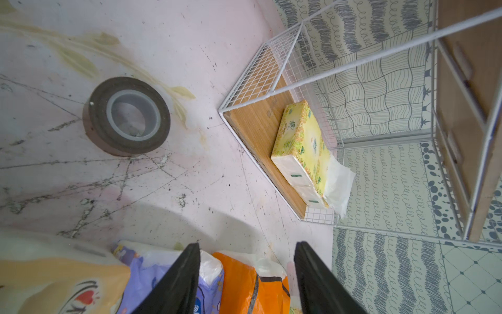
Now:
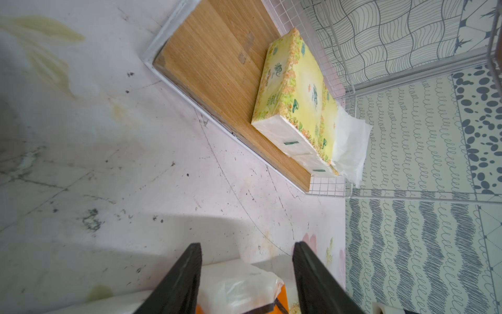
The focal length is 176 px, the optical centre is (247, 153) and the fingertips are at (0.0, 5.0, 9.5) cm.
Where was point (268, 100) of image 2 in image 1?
[284, 144]
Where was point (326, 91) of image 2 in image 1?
[322, 143]
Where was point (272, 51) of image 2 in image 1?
[288, 111]
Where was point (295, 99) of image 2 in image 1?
[303, 146]
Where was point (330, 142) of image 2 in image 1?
[323, 180]
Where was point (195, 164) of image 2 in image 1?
[234, 179]
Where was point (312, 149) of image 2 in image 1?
[310, 182]
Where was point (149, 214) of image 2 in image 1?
[207, 205]
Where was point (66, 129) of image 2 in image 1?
[180, 145]
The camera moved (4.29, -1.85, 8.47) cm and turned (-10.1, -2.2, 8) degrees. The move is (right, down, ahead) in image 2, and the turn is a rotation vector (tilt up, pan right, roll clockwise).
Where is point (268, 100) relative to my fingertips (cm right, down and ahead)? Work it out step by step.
Match in image 1: (284, 144)
Lens distortion: small
Corrected for the turn = (284, 144) rotated by (10.1, 2.2, -8) degrees = (288, 106)
Shift in x = 288 - 268 = 20 px
Pixels from centre = 288 - 247 = 41 px
Depth = (focal length * move right - pixels from centre * move ahead) / shift = (176 * 4.29 - 41 * 8.47) / 20 = (755.04 - 347.27) / 20 = 407.77 / 20 = 20.4 cm
Right of the camera: about 2.4 cm
Down from the camera: about -5.7 cm
From the fingertips = (right, down, depth) - fingertips = (2.4, -5.7, 20.4) - (0.0, 5.0, 9.5) = (2.4, -10.7, 10.9) cm
Would closing now pinch that exact spot? no
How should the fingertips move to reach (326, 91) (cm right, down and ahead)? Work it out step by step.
Match in image 1: (322, 143)
Lens distortion: small
Corrected for the turn = (322, 143) rotated by (10.1, 2.2, -8) degrees = (328, 99)
Shift in y = 99 - 91 = 8 px, too small to triangulate
Depth by eye: about 28.3 cm
Right of the camera: about 12.7 cm
Down from the camera: about -9.2 cm
From the fingertips = (right, down, depth) - fingertips = (12.7, -9.2, 28.3) - (0.0, 5.0, 9.5) = (12.7, -14.2, 18.8) cm
Would closing now pinch that exact spot? no
